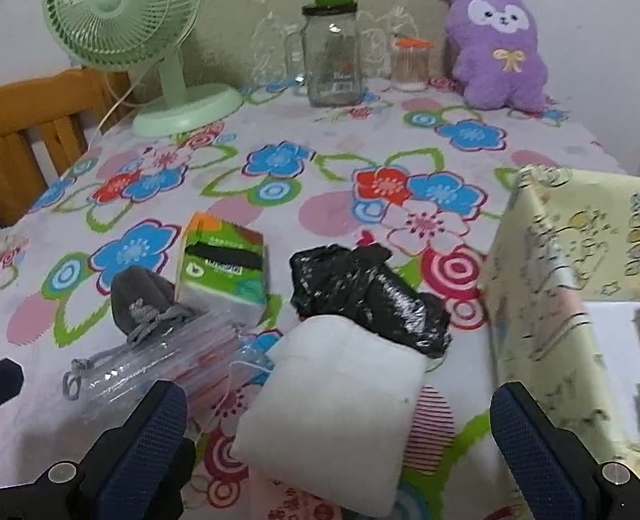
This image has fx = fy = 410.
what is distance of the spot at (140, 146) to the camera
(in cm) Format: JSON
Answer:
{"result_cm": 51.1}
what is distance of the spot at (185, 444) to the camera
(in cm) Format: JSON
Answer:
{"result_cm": 12.4}
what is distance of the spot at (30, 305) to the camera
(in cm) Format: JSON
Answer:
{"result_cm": 29.1}
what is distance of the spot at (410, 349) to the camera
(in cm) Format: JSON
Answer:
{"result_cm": 20.6}
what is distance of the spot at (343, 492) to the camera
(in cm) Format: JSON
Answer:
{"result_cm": 14.9}
